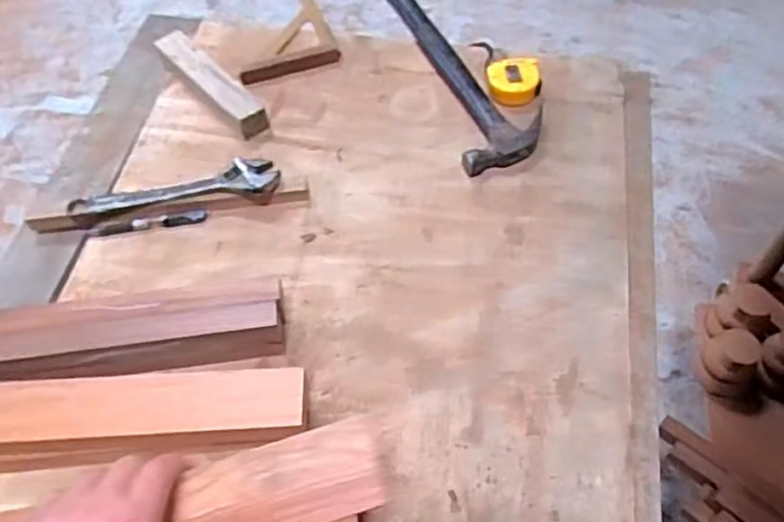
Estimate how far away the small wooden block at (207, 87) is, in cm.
89.2
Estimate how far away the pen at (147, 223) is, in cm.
78.9
